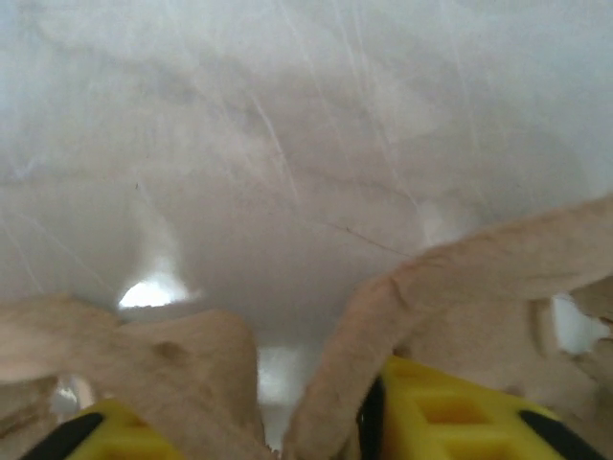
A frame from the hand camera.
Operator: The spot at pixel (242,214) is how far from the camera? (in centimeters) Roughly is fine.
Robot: 9 cm
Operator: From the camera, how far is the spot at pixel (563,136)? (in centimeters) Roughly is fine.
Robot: 9 cm
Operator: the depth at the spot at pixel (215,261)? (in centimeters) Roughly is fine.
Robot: 10 cm
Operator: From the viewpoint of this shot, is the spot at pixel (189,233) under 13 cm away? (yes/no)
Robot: yes
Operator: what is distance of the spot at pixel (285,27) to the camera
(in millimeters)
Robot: 80 mm
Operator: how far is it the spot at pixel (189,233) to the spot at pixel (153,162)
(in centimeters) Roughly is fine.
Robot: 2 cm
